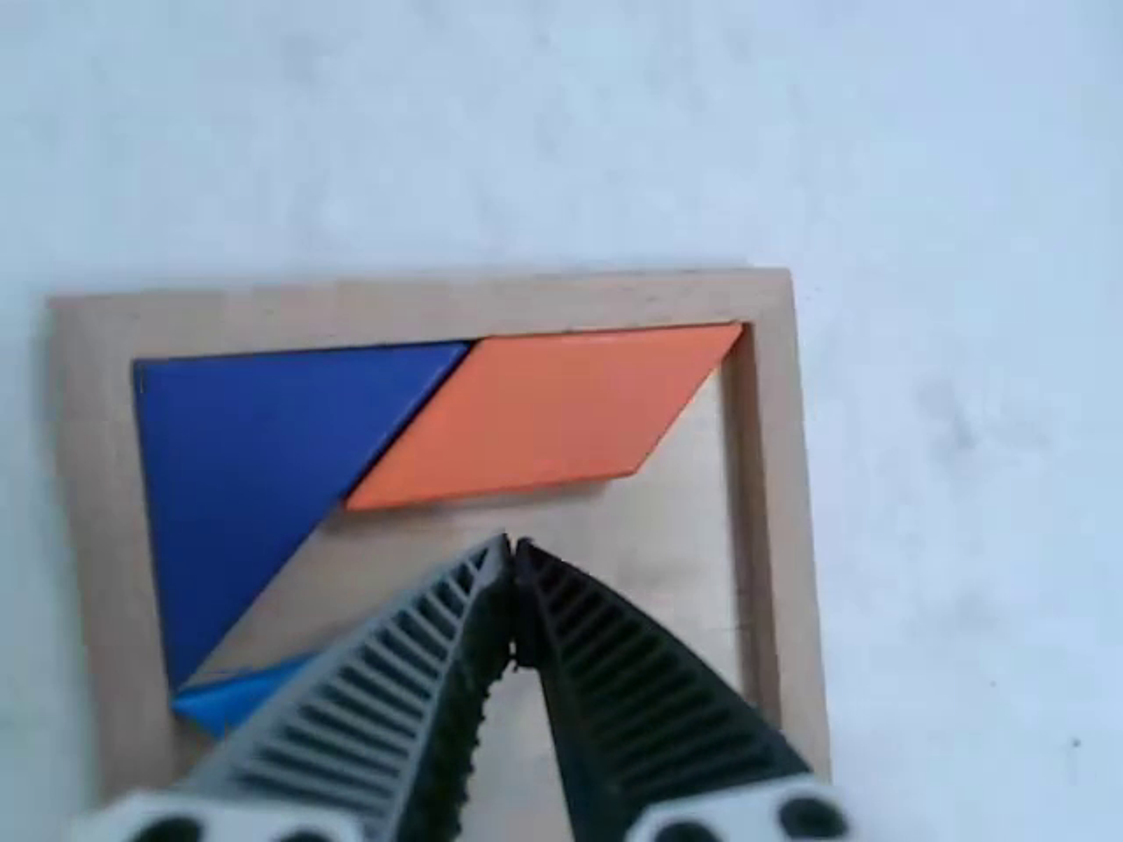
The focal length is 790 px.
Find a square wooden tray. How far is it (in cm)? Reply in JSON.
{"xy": [423, 299], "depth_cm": 12.9}
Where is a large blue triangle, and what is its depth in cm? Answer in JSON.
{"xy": [248, 456], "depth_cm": 12.0}
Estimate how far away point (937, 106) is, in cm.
17.5
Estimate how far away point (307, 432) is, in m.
0.122
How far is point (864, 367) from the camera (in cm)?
16.9
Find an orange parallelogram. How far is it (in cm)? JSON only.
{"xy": [546, 413], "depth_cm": 13.3}
